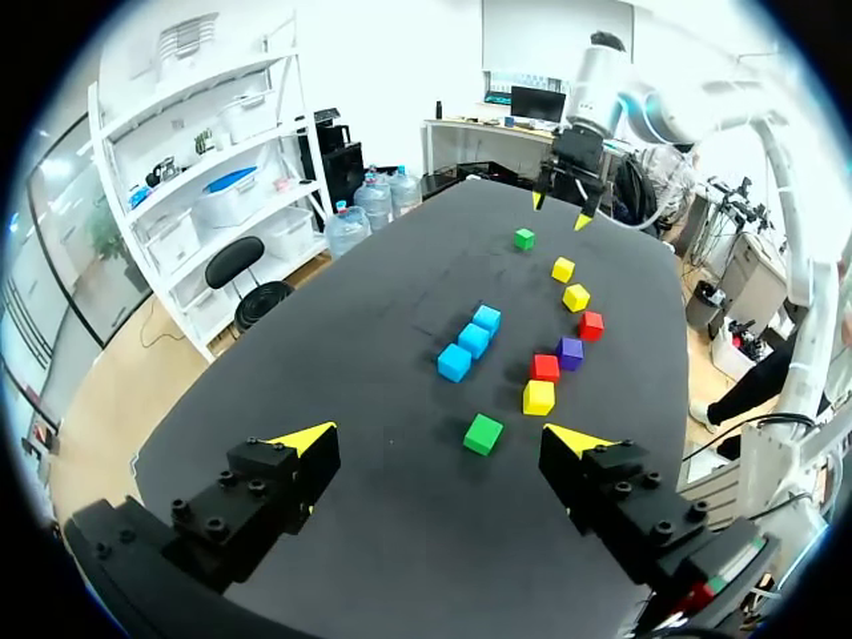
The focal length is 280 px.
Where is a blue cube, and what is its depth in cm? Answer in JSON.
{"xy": [454, 362], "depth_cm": 32.9}
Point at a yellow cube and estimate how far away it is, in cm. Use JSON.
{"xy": [539, 393], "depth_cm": 29.7}
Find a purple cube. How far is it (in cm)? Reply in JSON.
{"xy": [569, 349], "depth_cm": 33.6}
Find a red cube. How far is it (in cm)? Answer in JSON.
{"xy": [546, 365], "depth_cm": 32.2}
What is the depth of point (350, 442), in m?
0.290
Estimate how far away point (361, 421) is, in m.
0.308
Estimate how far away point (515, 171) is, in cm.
288.2
